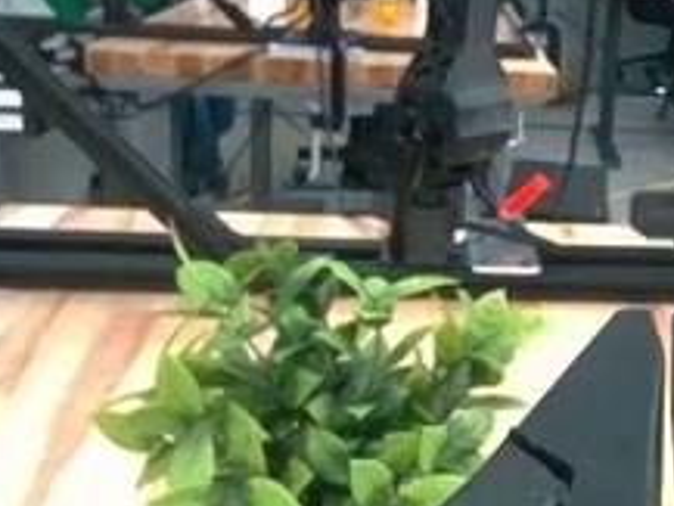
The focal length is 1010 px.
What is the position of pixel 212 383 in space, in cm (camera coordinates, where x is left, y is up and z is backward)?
(4.0, -4.5, -37.7)

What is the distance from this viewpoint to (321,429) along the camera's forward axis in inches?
14.56

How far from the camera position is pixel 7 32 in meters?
0.74

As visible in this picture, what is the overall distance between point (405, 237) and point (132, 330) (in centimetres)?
19.4

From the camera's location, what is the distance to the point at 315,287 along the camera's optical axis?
1.292ft

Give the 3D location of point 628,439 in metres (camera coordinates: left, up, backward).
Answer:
(-0.021, -0.014, -0.072)

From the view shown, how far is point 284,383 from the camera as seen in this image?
37.6 centimetres

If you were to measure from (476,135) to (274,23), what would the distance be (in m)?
1.31

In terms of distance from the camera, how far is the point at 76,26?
1.89m

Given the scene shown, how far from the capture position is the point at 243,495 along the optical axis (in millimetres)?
351

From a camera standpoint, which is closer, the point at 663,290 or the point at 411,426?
the point at 411,426

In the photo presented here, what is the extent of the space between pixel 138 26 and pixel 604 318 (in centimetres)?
140.8

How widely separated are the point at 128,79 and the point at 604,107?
309.2 centimetres

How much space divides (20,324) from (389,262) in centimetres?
24.6

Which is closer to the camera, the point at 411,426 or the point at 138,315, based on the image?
the point at 411,426

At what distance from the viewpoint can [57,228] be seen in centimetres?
86.7

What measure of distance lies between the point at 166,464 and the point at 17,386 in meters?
0.30

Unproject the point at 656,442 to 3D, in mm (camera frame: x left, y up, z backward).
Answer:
(-24, -14, -73)

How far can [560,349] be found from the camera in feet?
2.18

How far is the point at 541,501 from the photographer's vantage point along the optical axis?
65 millimetres
